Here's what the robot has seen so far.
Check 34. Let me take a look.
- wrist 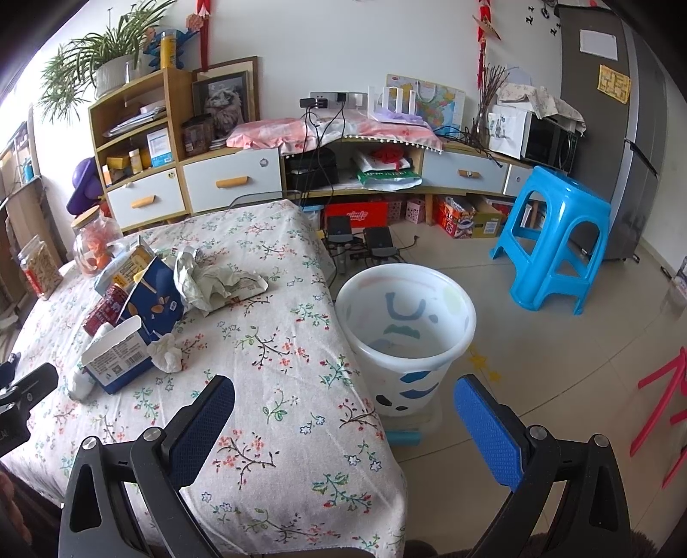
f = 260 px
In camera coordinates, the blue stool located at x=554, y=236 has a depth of 63 cm.
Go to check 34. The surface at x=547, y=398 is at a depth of 52 cm.
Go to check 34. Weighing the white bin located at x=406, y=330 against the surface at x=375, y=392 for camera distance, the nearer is the surface at x=375, y=392.
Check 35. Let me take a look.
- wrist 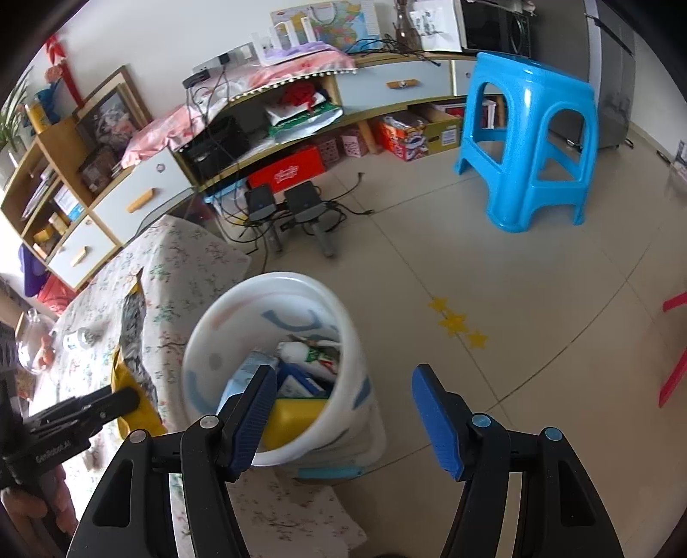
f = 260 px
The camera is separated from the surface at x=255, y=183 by 85 cm.
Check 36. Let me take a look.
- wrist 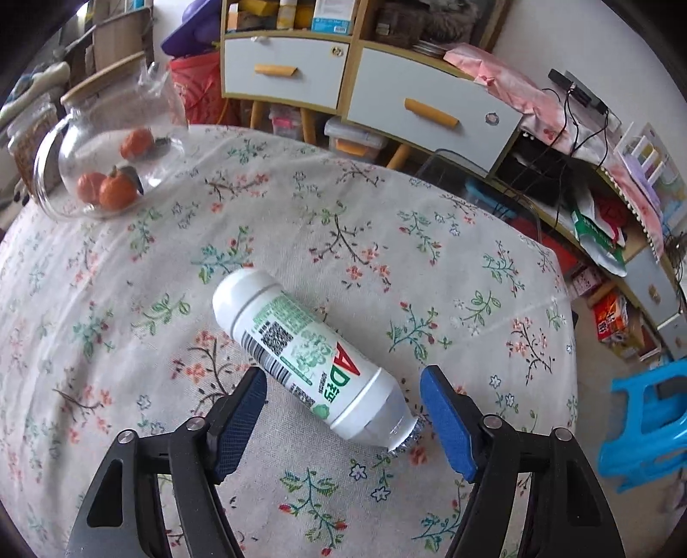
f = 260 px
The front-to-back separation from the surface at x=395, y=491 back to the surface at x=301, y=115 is 50 cm.
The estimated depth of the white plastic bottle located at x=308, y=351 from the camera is 10 cm.
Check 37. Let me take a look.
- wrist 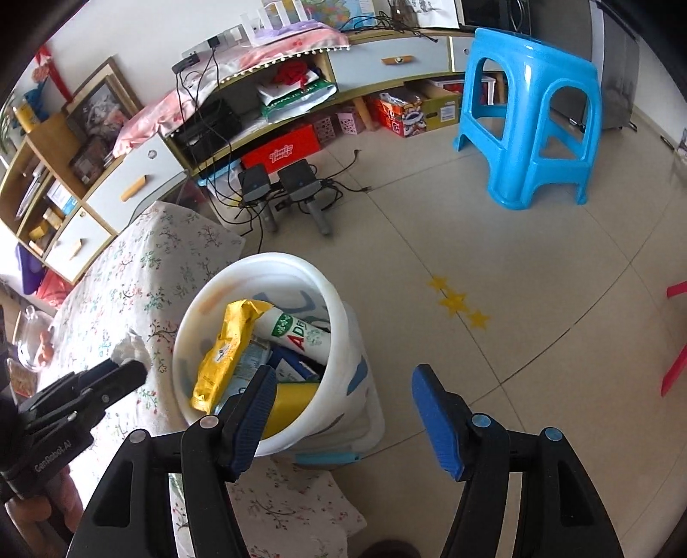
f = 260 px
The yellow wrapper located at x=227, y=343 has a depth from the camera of 23 cm.
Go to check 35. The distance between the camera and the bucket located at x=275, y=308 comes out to 31 cm.
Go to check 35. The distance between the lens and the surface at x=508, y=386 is 42 cm.
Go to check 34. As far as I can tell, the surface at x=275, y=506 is 15 cm from the camera.
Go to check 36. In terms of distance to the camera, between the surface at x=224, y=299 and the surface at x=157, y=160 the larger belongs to the surface at x=157, y=160.
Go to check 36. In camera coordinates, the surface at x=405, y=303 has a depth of 16 cm.
